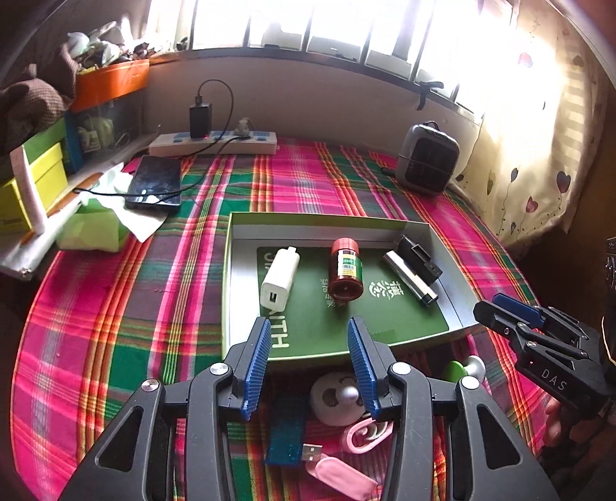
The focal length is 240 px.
1. Is the pink clip at pixel <370, 432>'s pixel column index in the image higher than the power strip at pixel <261, 143>'s?
yes
2. Would the power strip at pixel <261, 143> need a longer hook than the white charger at pixel <277, 284> to pull it in to the camera?
yes
3. If the photo were rotated 90 degrees clockwise, which would be further right: the pink clip at pixel <370, 432> or the white charger at pixel <277, 284>?
the white charger
4. In a horizontally flipped copy of this image, which side of the white charger at pixel <277, 284> would the pink clip at pixel <370, 432> be on, left or right?
left
5. If the rule is 'grab the power strip at pixel <261, 143> unless it is closer to the camera than the pink clip at pixel <370, 432>', should the power strip at pixel <261, 143> be grabbed?
yes
